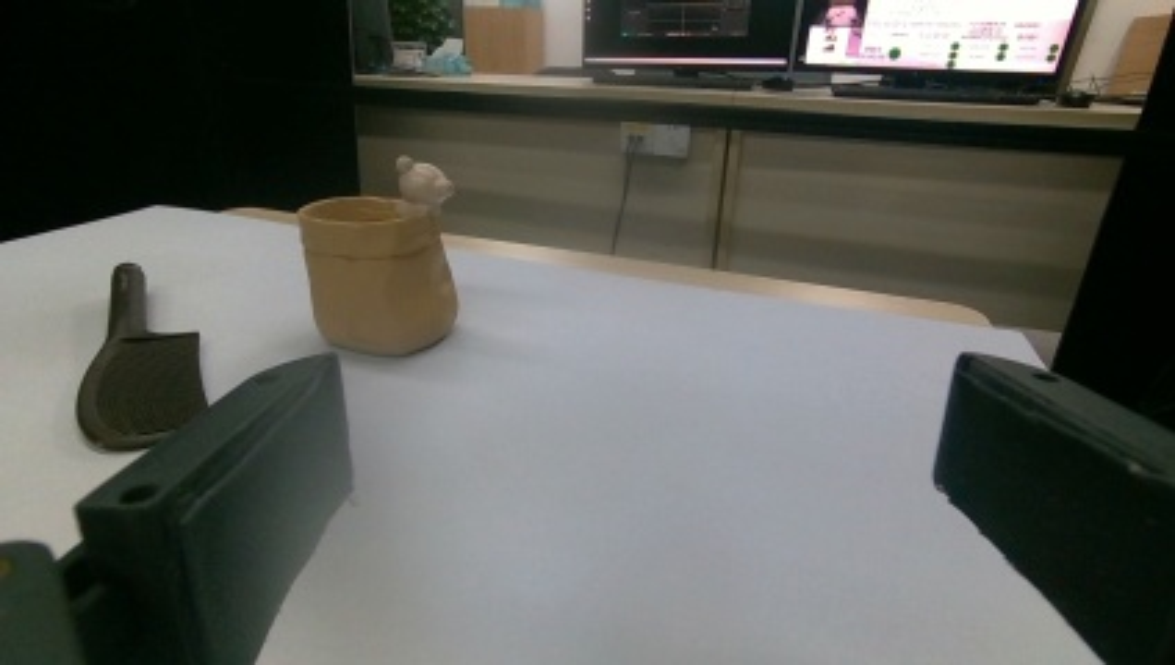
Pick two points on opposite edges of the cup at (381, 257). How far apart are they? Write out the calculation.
Real span ≈ 7.5 cm
Edge pixels: (307, 260), (445, 256)
Span in pixels = √((445 - 307)² + (260 - 256)²) = 138 px
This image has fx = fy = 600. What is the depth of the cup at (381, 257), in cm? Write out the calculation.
Depth = focal length × real span / span in pixels = 600 × 7.5 / 138 = 32.6 cm
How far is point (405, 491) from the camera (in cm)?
24.3
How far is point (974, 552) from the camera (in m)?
0.217
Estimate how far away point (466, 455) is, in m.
0.266
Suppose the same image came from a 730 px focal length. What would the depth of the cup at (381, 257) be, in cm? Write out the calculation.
Depth = focal length × real span / span in pixels = 730 × 7.5 / 138 = 39.7 cm
